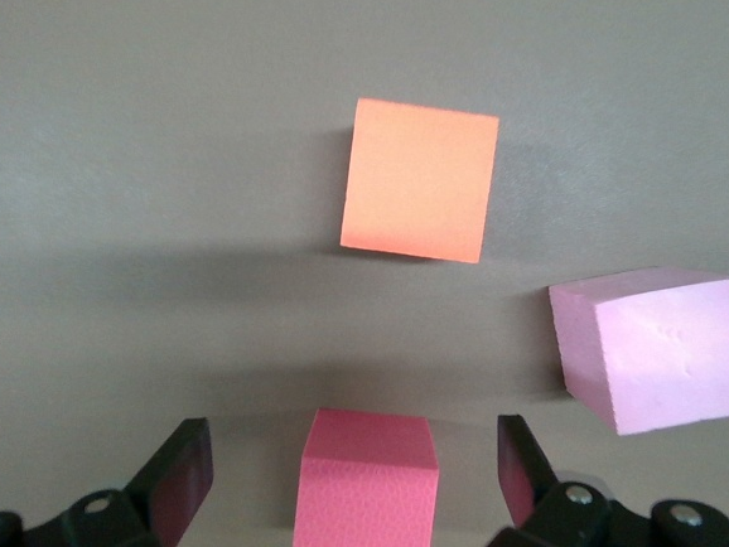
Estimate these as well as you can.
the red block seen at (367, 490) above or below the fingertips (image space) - Below.
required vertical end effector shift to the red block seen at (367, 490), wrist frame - 4.9 cm down.
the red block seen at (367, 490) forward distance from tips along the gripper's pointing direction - 3.8 cm.
